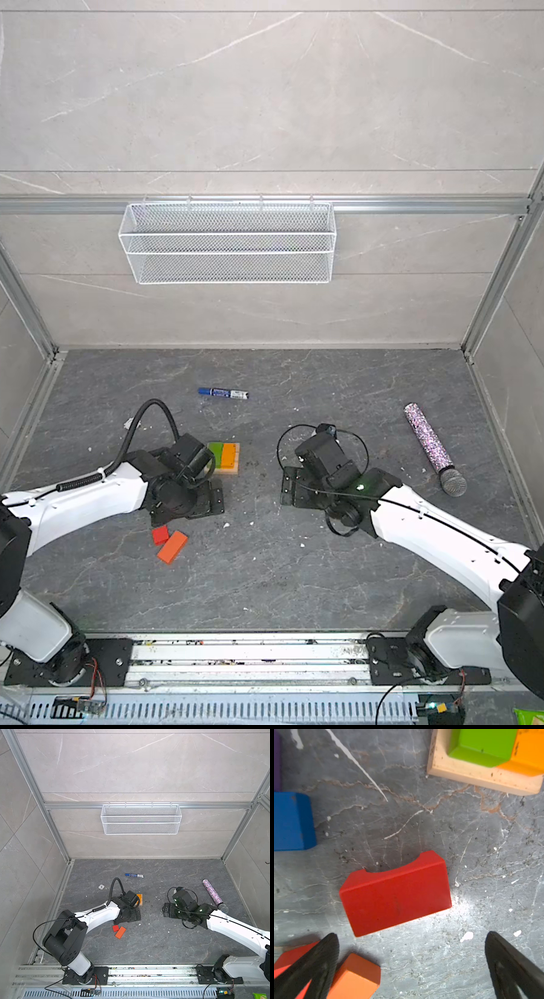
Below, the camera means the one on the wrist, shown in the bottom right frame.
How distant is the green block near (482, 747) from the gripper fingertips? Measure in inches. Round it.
~4 in
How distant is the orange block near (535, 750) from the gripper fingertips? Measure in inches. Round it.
~5 in
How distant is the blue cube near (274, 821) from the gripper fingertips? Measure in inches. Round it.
~4 in
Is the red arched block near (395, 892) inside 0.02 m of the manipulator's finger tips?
no
